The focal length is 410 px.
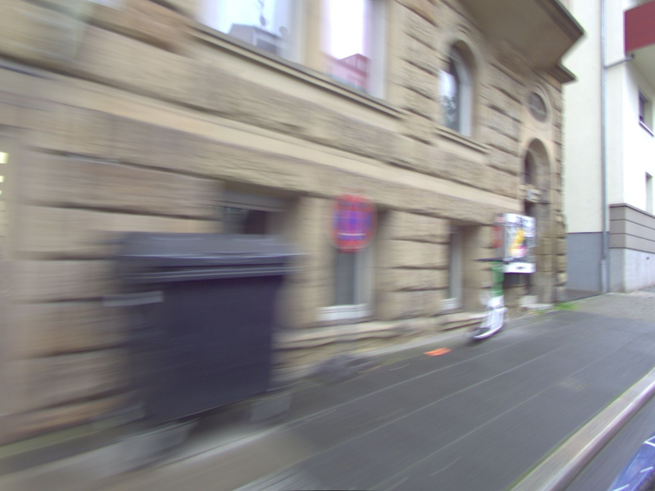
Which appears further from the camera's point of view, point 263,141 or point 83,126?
point 263,141

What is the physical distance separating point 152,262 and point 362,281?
3.82 metres

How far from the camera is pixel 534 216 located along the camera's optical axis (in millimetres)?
7591

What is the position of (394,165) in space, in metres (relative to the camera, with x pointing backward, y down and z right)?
(-5.61, -1.08, 0.93)

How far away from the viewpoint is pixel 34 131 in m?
2.95

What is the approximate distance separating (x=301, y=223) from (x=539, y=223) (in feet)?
22.6

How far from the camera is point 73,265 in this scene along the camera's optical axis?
3.08 m

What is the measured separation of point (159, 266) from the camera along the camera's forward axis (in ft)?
8.06

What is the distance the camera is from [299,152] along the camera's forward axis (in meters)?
4.56

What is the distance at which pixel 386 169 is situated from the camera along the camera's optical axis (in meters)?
5.48

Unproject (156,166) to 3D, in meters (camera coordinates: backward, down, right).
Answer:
(-3.54, -0.66, -1.48)

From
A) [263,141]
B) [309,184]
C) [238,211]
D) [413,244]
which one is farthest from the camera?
[413,244]

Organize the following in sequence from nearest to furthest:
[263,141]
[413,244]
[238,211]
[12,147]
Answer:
[12,147] < [263,141] < [238,211] < [413,244]

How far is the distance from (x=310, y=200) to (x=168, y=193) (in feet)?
5.30

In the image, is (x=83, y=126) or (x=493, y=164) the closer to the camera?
(x=83, y=126)

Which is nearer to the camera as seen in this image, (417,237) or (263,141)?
(263,141)

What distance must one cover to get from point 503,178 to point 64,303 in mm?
7164

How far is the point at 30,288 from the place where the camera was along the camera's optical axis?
9.65 feet

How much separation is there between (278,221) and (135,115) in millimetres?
2004

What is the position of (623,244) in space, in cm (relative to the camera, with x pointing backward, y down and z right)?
(-1241, -3, 912)

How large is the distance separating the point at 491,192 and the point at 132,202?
20.0 feet

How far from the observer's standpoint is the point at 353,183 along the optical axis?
4.97 metres

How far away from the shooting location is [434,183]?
244 inches
